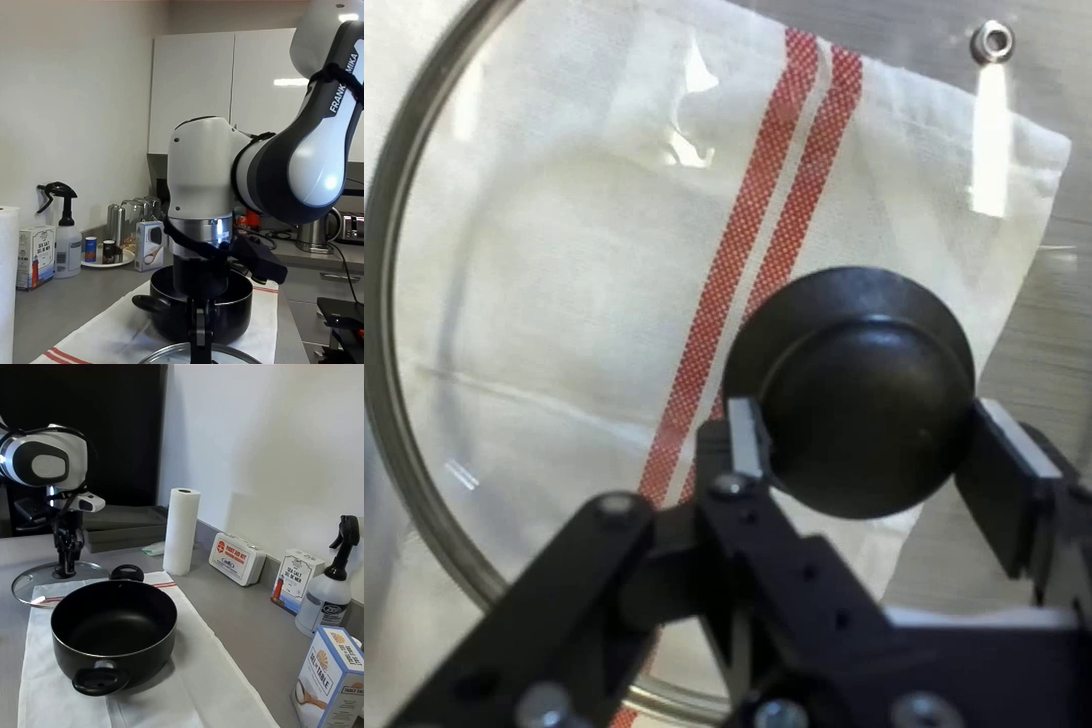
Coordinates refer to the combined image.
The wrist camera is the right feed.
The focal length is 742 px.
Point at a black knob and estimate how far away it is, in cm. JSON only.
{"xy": [870, 405], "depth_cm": 15.4}
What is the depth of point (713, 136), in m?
0.217
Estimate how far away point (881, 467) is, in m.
0.159
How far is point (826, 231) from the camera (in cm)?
22.4
